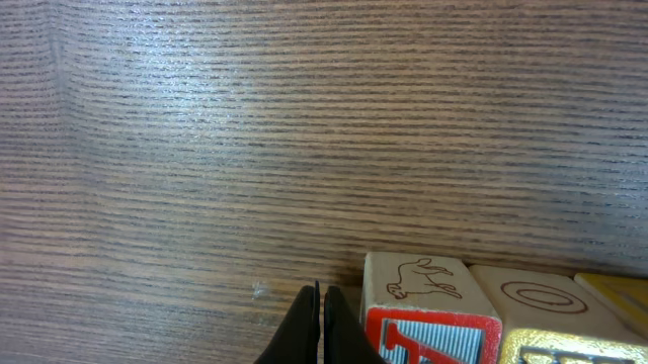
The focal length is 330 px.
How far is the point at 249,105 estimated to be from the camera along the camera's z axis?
99mm

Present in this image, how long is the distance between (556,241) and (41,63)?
6.64 inches

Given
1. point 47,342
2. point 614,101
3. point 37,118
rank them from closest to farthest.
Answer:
point 614,101 < point 37,118 < point 47,342

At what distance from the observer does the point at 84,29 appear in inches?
3.97

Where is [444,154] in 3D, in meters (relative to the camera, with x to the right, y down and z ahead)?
(0.035, -0.008, 0.094)

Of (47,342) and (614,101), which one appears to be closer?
(614,101)

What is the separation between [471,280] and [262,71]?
0.271ft

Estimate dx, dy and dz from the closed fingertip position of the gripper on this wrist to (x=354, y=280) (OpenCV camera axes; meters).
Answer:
(0.011, -0.003, 0.011)

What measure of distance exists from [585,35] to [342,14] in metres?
0.06

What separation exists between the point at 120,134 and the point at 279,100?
55 mm

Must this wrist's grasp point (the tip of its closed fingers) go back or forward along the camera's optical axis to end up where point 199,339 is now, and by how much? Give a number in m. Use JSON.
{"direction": "forward", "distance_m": 0.024}

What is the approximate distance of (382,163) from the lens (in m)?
0.10

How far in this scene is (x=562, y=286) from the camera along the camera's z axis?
0.297 feet

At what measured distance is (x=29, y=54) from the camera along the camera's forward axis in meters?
0.10

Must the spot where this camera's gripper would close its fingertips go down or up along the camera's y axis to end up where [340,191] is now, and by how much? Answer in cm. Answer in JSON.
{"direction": "up", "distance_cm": 3.2}

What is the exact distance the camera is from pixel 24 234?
0.395 ft

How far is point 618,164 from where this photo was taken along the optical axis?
8.8 centimetres

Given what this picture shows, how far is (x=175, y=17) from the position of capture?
0.10 meters

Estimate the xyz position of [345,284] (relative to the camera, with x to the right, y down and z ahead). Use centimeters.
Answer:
(0.8, 3.4, 10.7)

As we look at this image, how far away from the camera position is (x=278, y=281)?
0.360ft

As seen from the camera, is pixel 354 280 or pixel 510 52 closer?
pixel 510 52

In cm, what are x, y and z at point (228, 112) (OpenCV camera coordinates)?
(-2.8, -2.1, 10.0)

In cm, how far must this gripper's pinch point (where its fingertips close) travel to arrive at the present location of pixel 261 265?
2.5

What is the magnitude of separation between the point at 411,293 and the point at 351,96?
0.06 m

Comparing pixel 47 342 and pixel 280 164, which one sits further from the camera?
pixel 47 342

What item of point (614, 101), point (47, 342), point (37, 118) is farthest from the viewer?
point (47, 342)

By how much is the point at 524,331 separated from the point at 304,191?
0.07 metres
